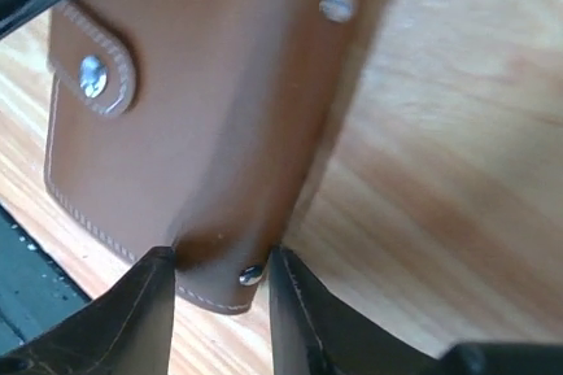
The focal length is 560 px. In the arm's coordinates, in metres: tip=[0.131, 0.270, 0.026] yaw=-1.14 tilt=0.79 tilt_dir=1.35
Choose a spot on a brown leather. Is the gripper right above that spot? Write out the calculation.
Brown leather: pixel (178, 152)
Where the gripper would land: (206, 256)
Error right in the picture ~ -0.008 m
Error up in the picture ~ 0.029 m
Picture right, in the arm's axes = (cos(yaw), sin(yaw)) = (cos(-1.14), sin(-1.14)) = (0.418, -0.909)
Picture up, in the arm's axes = (-sin(yaw), cos(yaw)) = (0.909, 0.418)
Move = error right * picture right + error up * picture up = -0.008 * (0.418, -0.909) + 0.029 * (0.909, 0.418) = (0.023, 0.019) m
Goal = tip + move = (0.131, 0.270) + (0.023, 0.019) = (0.154, 0.289) m
Length of the move = sqrt(0.023**2 + 0.019**2) = 0.030 m
Lined up (within 0.02 m)? 0.030 >= 0.02, so no
